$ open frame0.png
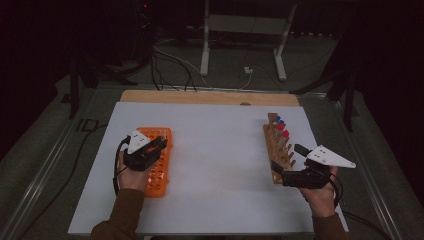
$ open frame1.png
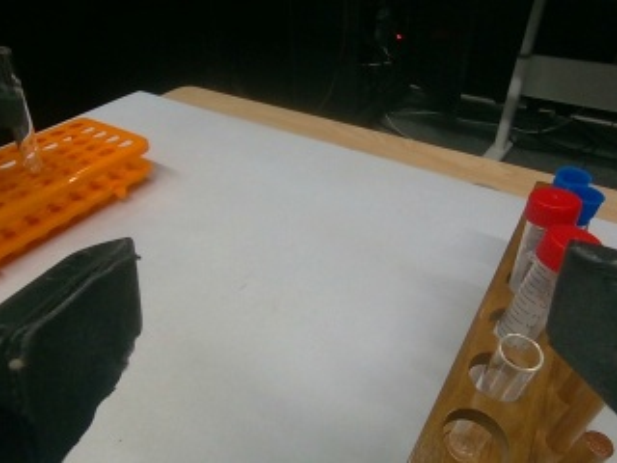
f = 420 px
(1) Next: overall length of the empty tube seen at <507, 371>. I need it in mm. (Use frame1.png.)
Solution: 28
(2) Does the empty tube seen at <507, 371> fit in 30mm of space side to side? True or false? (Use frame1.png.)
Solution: True
